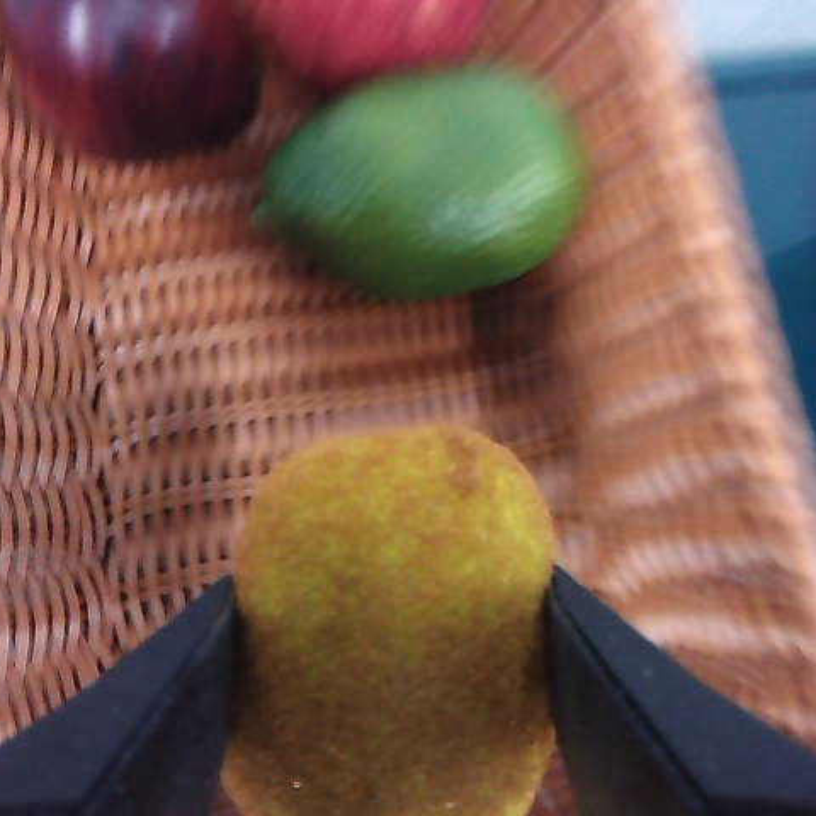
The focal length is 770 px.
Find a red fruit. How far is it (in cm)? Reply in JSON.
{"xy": [356, 31], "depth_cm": 19.0}
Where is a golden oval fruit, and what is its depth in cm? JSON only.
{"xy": [390, 621], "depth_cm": 10.1}
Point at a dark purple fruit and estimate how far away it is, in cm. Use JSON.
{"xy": [128, 70], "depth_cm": 18.7}
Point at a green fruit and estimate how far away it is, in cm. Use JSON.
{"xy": [424, 179], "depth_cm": 18.7}
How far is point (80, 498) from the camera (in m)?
0.200
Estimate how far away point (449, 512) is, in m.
0.105
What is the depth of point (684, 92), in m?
0.189
